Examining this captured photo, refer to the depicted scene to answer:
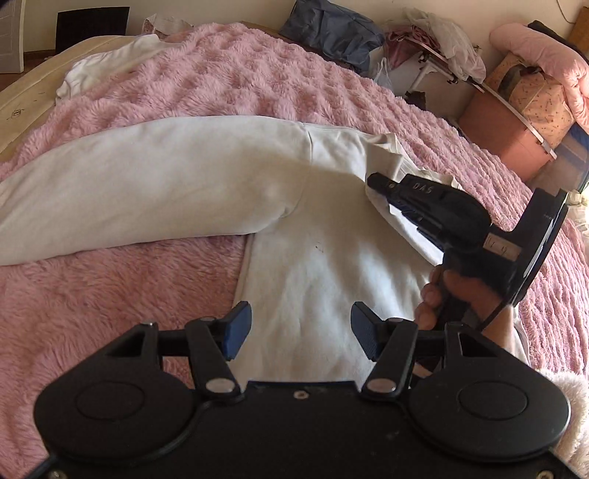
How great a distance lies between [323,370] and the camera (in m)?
0.214

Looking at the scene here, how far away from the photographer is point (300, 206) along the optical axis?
0.311 m

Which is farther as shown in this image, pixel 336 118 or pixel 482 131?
pixel 482 131

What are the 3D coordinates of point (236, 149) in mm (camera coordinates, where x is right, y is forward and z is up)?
(-81, 321, 112)

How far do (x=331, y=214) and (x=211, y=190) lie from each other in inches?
5.45

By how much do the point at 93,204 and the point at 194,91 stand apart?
0.237 meters

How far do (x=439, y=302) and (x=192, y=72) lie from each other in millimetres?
497

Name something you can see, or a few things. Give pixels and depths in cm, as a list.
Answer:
- pink fleece blanket (121, 286): 18.6 cm
- white sweatshirt (324, 266): 27.8 cm
- orange box (511, 129): 107.5 cm

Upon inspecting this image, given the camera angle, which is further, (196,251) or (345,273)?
(345,273)

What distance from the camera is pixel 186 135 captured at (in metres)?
0.298

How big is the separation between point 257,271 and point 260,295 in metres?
0.024

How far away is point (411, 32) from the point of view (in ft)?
3.526

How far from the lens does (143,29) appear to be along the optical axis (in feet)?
3.526

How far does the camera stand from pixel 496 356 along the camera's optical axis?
0.207 ft

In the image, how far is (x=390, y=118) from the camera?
1.968 feet

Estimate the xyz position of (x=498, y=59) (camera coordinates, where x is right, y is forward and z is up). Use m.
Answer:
(1.297, 1.158, 1.188)

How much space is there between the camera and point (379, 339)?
0.098 metres

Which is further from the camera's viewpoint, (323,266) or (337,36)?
(337,36)
